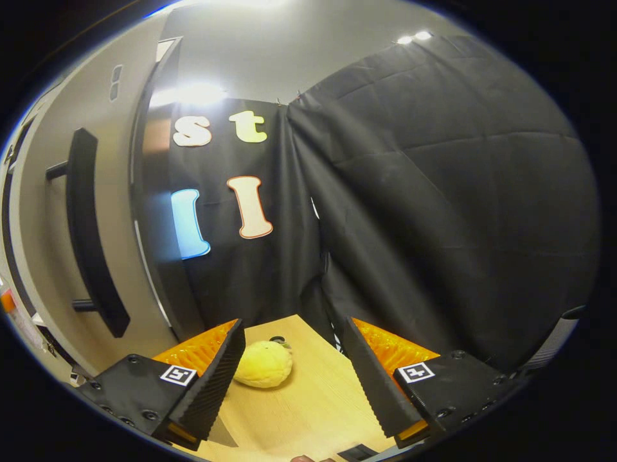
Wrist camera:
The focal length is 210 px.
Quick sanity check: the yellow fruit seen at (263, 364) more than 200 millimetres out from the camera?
yes
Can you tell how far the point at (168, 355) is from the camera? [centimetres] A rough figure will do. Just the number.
7
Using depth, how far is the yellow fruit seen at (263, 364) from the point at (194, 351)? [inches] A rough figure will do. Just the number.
17
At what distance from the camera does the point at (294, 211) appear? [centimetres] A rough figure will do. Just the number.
96
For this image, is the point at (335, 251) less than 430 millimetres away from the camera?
no
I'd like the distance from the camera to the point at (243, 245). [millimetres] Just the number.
790
